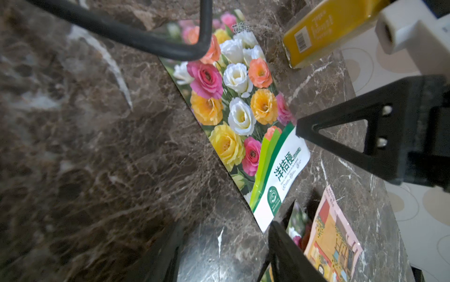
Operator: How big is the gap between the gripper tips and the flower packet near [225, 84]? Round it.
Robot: 4 in away.
